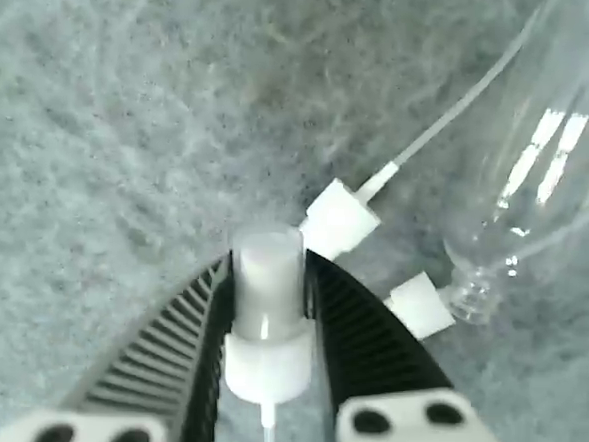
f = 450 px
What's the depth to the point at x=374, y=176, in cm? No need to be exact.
17 cm

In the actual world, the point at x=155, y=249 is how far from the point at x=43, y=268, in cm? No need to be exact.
5 cm

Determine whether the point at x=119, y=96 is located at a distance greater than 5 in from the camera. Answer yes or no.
yes

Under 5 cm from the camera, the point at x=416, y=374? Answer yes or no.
no

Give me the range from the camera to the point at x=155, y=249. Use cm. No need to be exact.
18 cm

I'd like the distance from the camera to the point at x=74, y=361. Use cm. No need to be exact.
21 cm

